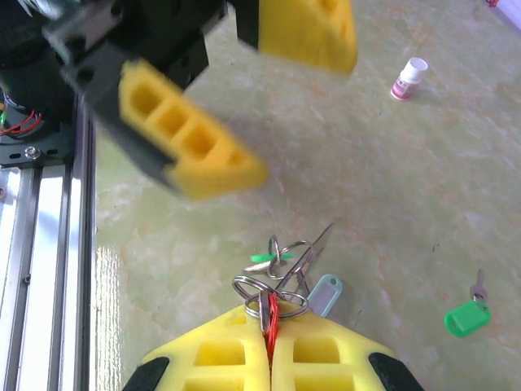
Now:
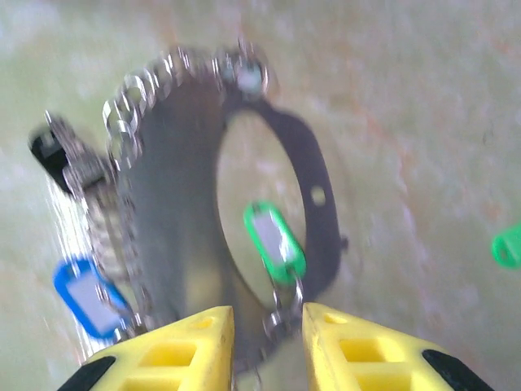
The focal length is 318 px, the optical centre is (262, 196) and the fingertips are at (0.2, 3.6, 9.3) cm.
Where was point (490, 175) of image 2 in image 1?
[439, 272]
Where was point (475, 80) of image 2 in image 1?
[425, 212]
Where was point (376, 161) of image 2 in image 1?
[363, 259]
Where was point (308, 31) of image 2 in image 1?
[320, 180]
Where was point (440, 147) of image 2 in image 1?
[404, 253]
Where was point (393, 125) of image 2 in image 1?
[373, 237]
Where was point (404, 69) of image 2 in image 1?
[379, 204]
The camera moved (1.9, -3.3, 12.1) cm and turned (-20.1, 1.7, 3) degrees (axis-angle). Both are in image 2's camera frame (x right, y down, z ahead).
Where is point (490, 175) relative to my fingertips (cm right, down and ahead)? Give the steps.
Same point in image 1: (439, 272)
Lens distortion: small
Without the rotation = (439, 272) rotated by (20.1, -1.7, -3) degrees = (425, 150)
Shift in x = 425 - 490 = -65 px
Pixels from centre = 425 - 262 = 163 px
Depth = (focal length * move right - pixels from centre * move ahead) / shift = (318 * 1.9 - 163 * 12.1) / (-65) = (604.2 - 1972.3) / (-65) = -1368.1 / (-65) = 21.0 cm
Right of the camera: about 15.2 cm
Down from the camera: about -1.4 cm
Offset = (right, down, depth) - fingertips = (15.2, -1.4, 21.0) - (0.2, 3.6, 9.3) = (15.0, -5.0, 11.7) cm
Is that point where the fingertips would close? no
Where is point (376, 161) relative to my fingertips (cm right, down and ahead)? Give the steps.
Same point in image 1: (363, 259)
Lens distortion: small
Without the rotation = (363, 259) rotated by (20.1, -1.7, -3) degrees = (352, 141)
Shift in x = 352 - 376 = -24 px
Pixels from centre = 352 - 262 = 90 px
Depth = (focal length * move right - pixels from centre * move ahead) / shift = (318 * 1.9 - 90 * 12.1) / (-24) = (604.2 - 1089) / (-24) = -484.8 / (-24) = 20.2 cm
Right of the camera = (x - centre x) * depth / focal length = (376 - 262) * 20.2 / 318 = 7.2 cm
Down from the camera = (y - centre y) * depth / focal length = (161 - 196) * 20.2 / 318 = -2.2 cm
Offset = (right, down, depth) - fingertips = (7.2, -2.2, 20.2) - (0.2, 3.6, 9.3) = (7.0, -5.8, 10.9) cm
Is that point where the fingertips would close? no
